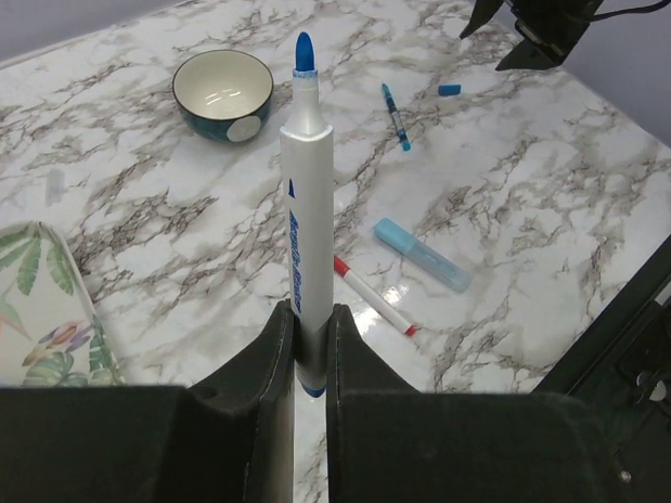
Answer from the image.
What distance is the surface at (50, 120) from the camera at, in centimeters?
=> Maybe 51.3cm.
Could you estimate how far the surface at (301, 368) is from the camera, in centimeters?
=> That's 8.9cm.
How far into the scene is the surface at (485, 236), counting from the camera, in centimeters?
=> Roughly 50.0cm from the viewpoint.
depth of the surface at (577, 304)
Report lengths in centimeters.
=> Somewhere near 47.0cm.
